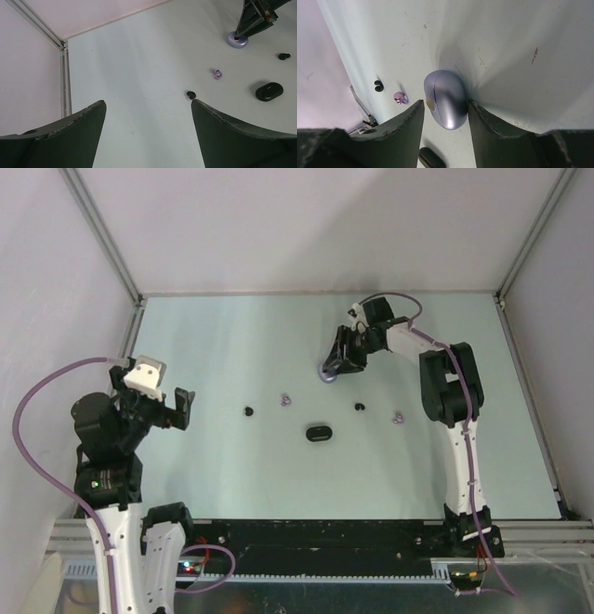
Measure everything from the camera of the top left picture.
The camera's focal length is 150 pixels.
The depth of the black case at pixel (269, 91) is 37.8 cm.
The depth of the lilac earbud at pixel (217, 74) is 44.6 cm.
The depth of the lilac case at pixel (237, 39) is 47.1 cm.
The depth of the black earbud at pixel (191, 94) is 42.5 cm.
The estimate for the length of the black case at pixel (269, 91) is 6.8 cm.
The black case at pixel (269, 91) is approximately 4.0 cm in width.
